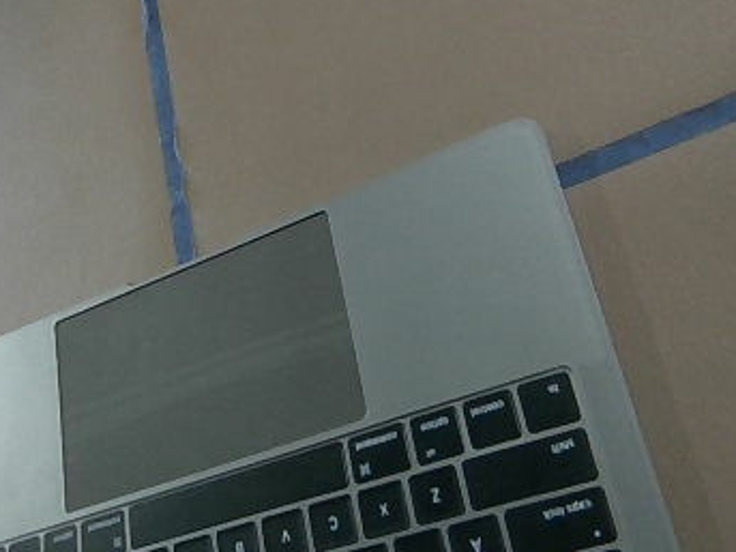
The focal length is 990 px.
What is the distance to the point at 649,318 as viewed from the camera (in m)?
0.325

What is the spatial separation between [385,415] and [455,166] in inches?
3.69

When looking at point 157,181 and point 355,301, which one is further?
point 157,181

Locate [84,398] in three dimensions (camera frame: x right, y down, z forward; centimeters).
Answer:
(-11.7, 5.1, 40.2)

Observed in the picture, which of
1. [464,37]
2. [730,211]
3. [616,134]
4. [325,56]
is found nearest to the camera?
[730,211]

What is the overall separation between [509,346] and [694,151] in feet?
0.287

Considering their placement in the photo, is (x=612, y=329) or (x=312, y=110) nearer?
(x=612, y=329)

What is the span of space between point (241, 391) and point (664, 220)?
160mm

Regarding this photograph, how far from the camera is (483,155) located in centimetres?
36.1

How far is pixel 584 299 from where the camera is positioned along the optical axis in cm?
32.7

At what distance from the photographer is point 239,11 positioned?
450 millimetres

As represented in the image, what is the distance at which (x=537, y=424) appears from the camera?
31.9 cm

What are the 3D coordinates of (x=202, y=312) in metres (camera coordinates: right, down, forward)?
(-0.066, 0.015, 0.391)

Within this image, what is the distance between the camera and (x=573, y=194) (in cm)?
35.0

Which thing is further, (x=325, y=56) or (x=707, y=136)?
(x=325, y=56)

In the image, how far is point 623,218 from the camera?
1.114ft

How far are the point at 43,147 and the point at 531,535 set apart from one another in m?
0.305

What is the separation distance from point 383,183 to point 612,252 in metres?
0.088

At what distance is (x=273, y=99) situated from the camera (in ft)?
1.389

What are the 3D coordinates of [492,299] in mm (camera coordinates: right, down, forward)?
(41, 8, 340)

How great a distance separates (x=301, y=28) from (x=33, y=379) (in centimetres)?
19.1

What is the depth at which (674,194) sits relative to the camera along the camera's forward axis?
33.5cm

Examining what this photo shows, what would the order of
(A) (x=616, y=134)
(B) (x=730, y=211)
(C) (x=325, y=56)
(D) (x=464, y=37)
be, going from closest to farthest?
(B) (x=730, y=211) < (A) (x=616, y=134) < (D) (x=464, y=37) < (C) (x=325, y=56)
